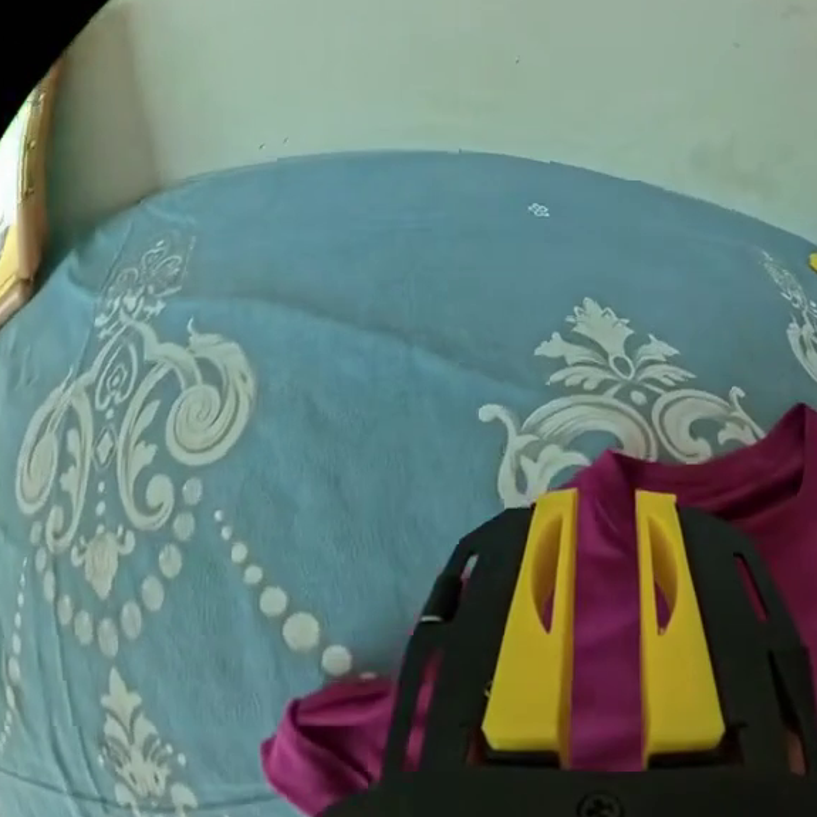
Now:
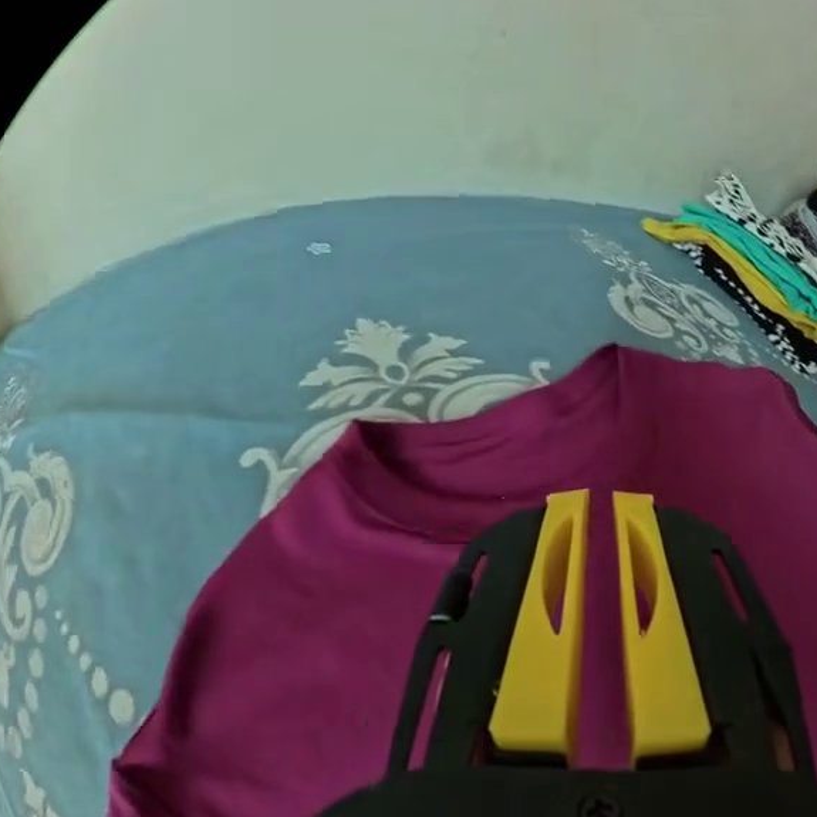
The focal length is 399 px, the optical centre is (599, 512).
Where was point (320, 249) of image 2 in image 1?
[540, 211]
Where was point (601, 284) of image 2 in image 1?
[781, 319]
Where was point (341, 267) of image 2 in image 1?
[563, 238]
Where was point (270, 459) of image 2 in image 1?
[509, 420]
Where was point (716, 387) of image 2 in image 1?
out of view
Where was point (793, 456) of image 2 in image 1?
out of view
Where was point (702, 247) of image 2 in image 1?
out of view
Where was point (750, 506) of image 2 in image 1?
out of view
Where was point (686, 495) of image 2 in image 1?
out of view
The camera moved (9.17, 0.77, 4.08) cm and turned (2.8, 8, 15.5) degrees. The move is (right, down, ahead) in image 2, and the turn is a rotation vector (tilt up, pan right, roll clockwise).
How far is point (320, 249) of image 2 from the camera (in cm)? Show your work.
Match in image 1: (540, 211)
Lens distortion: too large to triangulate
Estimated depth ≈ 27.6 cm
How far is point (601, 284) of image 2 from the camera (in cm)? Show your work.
Match in image 1: (781, 319)
Lens distortion: too large to triangulate
Estimated depth ≈ 42.2 cm
